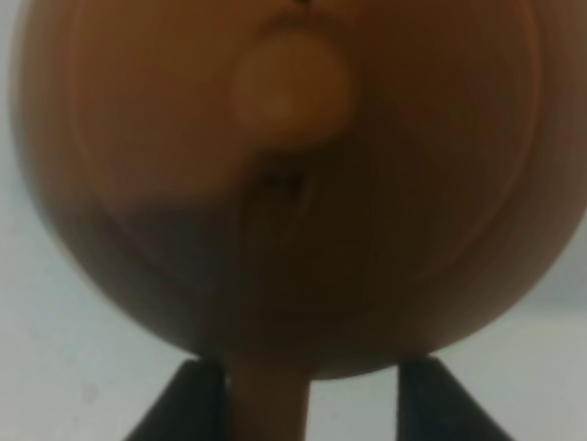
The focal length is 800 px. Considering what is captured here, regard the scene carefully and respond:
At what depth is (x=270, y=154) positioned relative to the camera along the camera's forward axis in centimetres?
9.5

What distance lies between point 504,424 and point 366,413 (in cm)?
2.9

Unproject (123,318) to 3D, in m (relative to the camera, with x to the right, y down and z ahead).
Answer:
(-0.035, 0.020, 0.168)

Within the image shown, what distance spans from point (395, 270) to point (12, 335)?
0.097 m

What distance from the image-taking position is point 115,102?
10.0 centimetres

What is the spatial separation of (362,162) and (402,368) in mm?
35

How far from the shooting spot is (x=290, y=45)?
93mm

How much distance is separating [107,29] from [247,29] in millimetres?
19

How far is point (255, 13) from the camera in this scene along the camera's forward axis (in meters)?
0.094

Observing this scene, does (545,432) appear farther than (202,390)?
Yes

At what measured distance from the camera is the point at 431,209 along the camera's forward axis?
0.332 ft

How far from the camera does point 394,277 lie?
10.4cm

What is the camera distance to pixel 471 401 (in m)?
0.103

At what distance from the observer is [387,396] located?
174 mm

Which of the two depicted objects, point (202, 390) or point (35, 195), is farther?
point (35, 195)

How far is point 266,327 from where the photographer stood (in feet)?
0.344

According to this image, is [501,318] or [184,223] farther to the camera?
[501,318]

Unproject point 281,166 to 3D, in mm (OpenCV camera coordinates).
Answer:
(-1, -6, 96)

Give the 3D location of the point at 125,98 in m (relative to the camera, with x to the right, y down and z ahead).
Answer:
(-0.021, -0.015, 0.099)

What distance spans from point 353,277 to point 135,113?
1.34 inches
